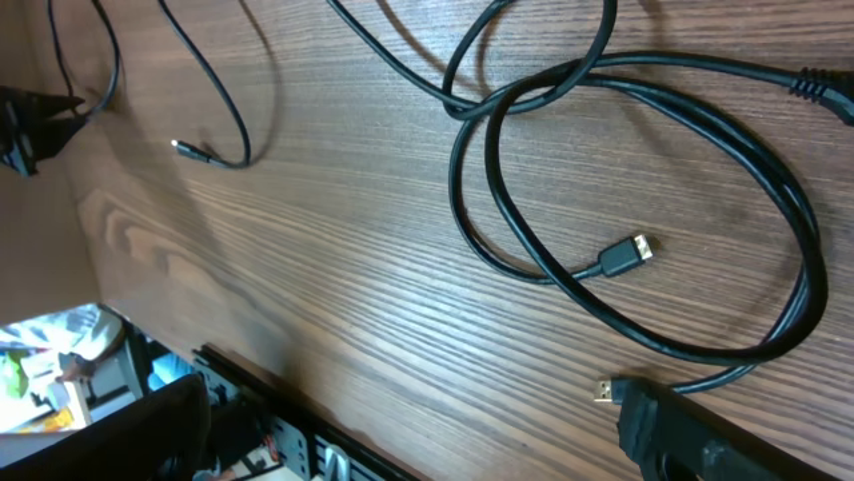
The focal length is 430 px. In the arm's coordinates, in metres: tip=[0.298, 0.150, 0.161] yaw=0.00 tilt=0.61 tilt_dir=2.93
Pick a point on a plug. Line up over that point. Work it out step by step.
Plug: pixel (822, 86)
Spot straight below the gripper: (608, 225)
Gap right in the picture ≈ 0.070 m
Gap up in the picture ≈ 0.069 m
Picture right, in the arm's axes = (cos(yaw), sin(yaw)) = (cos(0.00), sin(0.00)) = (1.000, 0.000)
Picture up, in the arm's axes = (-sin(yaw), cos(yaw)) = (0.000, 1.000)
Move = gap right × picture right + gap up × picture up = 0.070 × (1.000, 0.000) + 0.069 × (0.000, 1.000) = (0.070, 0.069) m
Goal = tip + move = (0.298, 0.150) + (0.070, 0.069) = (0.368, 0.219) m
Distance to move = √(0.070² + 0.069²) = 0.098 m
Lined up before moving (within 0.02 m)? 0.098 ≥ 0.02, so no
